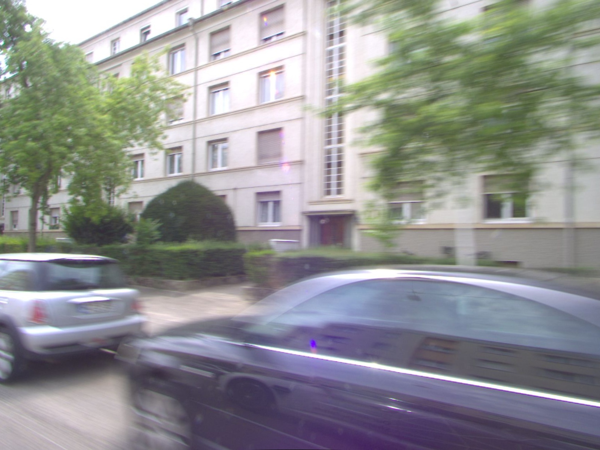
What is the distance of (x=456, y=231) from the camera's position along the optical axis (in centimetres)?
1384

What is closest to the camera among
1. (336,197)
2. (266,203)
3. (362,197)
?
(362,197)

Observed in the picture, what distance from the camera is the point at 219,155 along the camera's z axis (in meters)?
20.6

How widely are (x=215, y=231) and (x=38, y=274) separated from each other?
949 centimetres

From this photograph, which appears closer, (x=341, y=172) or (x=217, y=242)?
(x=217, y=242)

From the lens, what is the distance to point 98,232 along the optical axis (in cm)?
1790

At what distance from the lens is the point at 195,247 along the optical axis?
1180cm

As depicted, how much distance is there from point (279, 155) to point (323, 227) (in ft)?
13.9

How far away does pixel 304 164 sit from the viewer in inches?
693

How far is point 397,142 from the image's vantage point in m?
6.39

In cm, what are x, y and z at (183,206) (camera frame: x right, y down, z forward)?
(-426, -66, 1342)

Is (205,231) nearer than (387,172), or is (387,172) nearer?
(387,172)

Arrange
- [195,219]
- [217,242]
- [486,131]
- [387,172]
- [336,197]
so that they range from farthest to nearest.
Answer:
[336,197] > [195,219] > [217,242] > [387,172] > [486,131]

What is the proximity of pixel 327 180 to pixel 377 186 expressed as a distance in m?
12.0

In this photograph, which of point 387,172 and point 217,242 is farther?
point 217,242

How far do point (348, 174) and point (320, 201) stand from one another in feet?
5.60

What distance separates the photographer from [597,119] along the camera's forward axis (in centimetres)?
556

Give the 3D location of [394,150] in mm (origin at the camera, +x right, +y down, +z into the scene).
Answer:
(1729, -1301, 6785)

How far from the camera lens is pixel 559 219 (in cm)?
1228

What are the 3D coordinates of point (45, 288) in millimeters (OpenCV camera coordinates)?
(-3005, 717, 4293)

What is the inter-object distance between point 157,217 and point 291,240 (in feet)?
21.2

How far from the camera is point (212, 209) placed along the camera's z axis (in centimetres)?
1404

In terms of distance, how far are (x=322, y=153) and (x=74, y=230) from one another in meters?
12.7
